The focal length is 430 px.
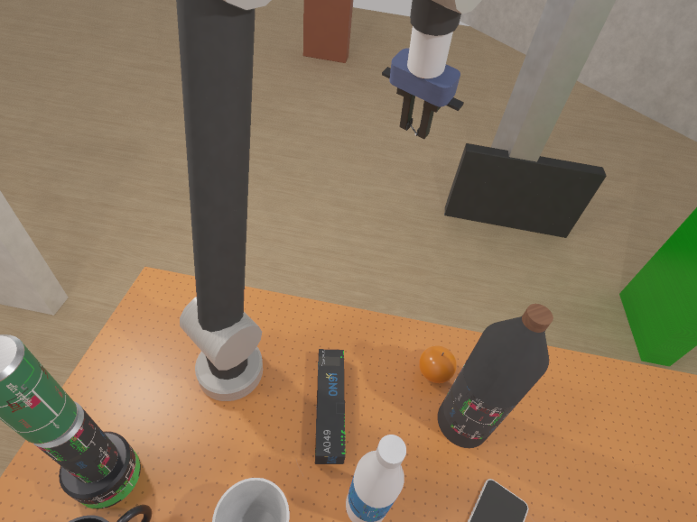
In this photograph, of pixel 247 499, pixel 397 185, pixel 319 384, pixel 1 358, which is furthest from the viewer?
pixel 397 185

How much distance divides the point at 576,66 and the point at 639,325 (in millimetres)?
1076

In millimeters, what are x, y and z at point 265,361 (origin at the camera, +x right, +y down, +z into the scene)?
(-147, 179, 766)

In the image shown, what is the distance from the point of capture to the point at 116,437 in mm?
590

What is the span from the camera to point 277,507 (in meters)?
0.569

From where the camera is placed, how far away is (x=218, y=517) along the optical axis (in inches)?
20.74

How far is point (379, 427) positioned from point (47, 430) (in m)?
0.456

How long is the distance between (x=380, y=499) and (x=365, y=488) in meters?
0.022

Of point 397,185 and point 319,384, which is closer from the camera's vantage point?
point 319,384

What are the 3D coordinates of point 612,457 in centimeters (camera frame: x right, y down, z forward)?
(43.4, 32.4, 70.3)

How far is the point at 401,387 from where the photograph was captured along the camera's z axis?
75.5 centimetres

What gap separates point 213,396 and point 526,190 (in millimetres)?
1798

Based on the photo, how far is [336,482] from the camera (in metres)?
0.641

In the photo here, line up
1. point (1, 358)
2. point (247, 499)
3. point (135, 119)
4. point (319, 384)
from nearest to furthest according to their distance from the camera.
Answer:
point (1, 358), point (247, 499), point (319, 384), point (135, 119)

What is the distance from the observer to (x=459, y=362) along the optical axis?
31.43 inches

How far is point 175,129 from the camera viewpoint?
8.360ft

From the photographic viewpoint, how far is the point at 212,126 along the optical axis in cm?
40.3

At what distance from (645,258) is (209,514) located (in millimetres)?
2323

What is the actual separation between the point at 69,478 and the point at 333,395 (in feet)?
1.205

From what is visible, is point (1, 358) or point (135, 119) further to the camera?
point (135, 119)

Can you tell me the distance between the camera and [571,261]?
208.9 centimetres

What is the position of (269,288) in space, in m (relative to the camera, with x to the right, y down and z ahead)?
(-0.333, 0.114, 1.811)

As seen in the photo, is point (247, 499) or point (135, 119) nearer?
point (247, 499)
